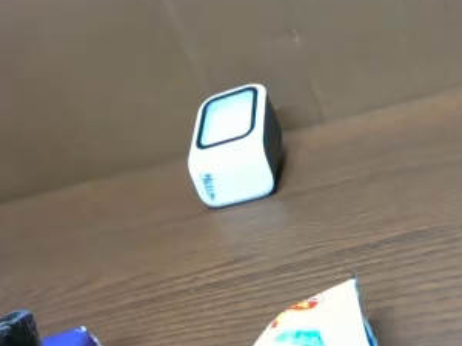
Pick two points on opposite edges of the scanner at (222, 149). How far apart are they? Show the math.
Actual size ~ 10.8 cm
Edges: (188, 158), (281, 134)
Size in the image = sqrt((281 - 188)**2 + (158 - 134)**2) = 96 px
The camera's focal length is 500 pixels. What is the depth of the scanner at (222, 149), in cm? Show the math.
Distance from the camera = focal length * actual size / size in the image = 500 * 10.8 / 96 = 56.2 cm
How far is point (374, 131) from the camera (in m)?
0.575
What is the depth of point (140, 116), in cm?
73.3
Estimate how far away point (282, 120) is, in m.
0.679
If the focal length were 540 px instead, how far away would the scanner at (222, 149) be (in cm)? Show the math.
Distance from the camera = focal length * actual size / size in the image = 540 * 10.8 / 96 = 60.8 cm
